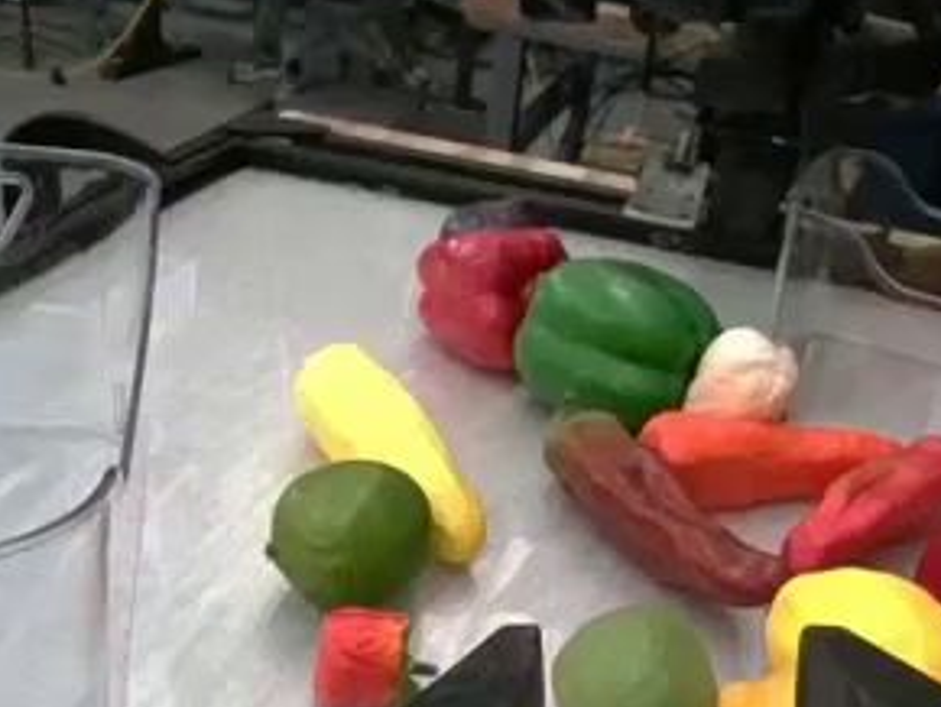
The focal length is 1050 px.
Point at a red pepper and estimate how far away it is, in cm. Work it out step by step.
Pixel: (481, 264)
Edge pixels: (451, 347), (502, 231)
Size in the image = sqrt((502 - 451)**2 + (347 - 231)**2) = 127 px
Real size ~ 6.0 cm
Depth = focal length * real size / size in the image = 1050 * 6.0 / 127 = 49.6 cm
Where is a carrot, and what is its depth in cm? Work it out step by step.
Pixel: (747, 465)
Edge pixels: (763, 501), (772, 423)
Size in the image = sqrt((772 - 763)**2 + (501 - 423)**2) = 79 px
Real size ~ 3.3 cm
Depth = focal length * real size / size in the image = 1050 * 3.3 / 79 = 43.9 cm
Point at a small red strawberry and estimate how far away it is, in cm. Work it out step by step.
Pixel: (365, 669)
Edge pixels: (316, 661), (410, 661)
Size in the image = 410 - 316 = 94 px
Real size ~ 2.7 cm
Depth = focal length * real size / size in the image = 1050 * 2.7 / 94 = 30.2 cm
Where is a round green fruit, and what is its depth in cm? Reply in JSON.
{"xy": [634, 676], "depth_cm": 29.4}
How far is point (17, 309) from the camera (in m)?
0.509
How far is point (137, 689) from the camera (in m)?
0.315
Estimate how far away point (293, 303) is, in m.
0.569
